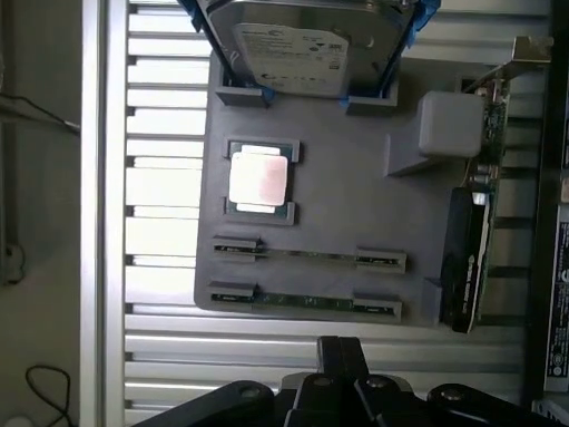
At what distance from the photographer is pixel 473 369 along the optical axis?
34.3 centimetres

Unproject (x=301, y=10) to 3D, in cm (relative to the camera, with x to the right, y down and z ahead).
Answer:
(0.8, -9.2, 20.1)

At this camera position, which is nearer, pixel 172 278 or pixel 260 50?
pixel 260 50

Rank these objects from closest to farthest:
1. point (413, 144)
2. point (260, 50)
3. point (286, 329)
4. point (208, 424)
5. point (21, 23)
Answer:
1. point (208, 424)
2. point (413, 144)
3. point (260, 50)
4. point (286, 329)
5. point (21, 23)

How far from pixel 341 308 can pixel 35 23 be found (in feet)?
4.175

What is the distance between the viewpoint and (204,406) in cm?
9.6

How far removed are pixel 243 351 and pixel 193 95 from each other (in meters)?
0.212

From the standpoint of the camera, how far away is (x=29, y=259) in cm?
125.1

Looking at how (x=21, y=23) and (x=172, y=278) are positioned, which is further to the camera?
(x=21, y=23)

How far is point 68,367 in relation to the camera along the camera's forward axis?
4.105ft

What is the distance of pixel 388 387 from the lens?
107 millimetres

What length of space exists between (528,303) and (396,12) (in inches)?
10.01

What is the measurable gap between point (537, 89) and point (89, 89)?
35.6 centimetres

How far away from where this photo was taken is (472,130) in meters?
0.198

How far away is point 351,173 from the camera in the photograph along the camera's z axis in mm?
339

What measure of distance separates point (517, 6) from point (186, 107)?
271 mm

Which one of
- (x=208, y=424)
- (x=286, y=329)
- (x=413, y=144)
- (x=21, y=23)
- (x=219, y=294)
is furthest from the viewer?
(x=21, y=23)

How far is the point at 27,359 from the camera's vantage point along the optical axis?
126.1 cm

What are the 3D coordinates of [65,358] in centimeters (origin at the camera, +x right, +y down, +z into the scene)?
(-62.4, 41.3, 125.1)

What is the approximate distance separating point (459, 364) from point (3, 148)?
131.1 cm

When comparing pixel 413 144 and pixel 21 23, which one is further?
pixel 21 23

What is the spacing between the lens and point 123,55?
36.1 centimetres

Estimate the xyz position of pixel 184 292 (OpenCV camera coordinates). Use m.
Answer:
(-0.082, 0.065, 0.360)
